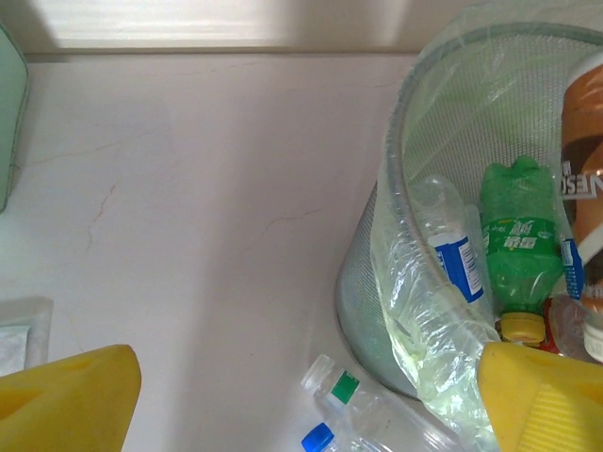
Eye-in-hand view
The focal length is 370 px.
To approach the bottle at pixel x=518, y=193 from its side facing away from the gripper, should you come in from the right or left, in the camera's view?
Right
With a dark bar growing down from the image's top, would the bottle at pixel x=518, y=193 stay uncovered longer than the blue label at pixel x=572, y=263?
No
